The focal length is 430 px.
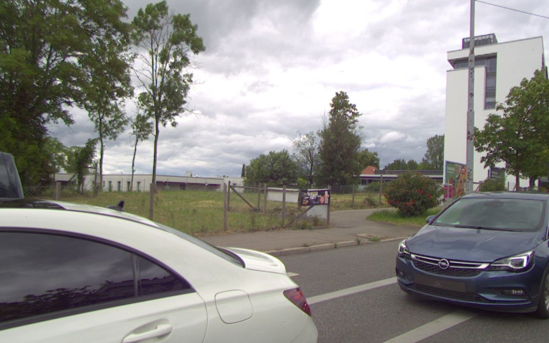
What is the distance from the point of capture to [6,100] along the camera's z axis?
2206 centimetres

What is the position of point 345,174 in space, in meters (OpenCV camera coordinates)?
(9.53, 0.48, 59.63)

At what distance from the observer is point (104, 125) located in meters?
38.2

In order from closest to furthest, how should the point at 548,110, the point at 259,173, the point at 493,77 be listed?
the point at 548,110 → the point at 259,173 → the point at 493,77

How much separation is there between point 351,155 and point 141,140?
30.9 meters

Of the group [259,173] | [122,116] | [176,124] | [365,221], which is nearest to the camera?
[365,221]

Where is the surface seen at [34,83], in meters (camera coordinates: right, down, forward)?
(-14.78, -5.22, 25.90)

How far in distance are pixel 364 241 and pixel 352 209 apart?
38.1 feet

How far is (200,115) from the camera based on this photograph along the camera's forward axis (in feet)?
111

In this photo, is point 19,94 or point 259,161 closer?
point 19,94

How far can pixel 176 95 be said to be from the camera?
3255 cm

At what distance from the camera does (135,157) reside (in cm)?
4002

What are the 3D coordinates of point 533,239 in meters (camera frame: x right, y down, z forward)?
(3.04, 0.78, 5.33)

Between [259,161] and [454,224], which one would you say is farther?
[259,161]

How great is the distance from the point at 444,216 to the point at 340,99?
61.5 meters

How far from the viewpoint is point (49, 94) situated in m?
24.3

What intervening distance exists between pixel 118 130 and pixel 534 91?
31.4 metres

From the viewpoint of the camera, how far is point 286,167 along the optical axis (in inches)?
2230

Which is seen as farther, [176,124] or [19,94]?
[176,124]

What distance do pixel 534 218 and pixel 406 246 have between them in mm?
2147

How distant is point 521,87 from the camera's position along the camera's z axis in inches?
1161

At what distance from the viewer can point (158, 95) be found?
32013 millimetres

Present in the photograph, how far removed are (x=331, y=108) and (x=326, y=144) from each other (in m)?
7.70
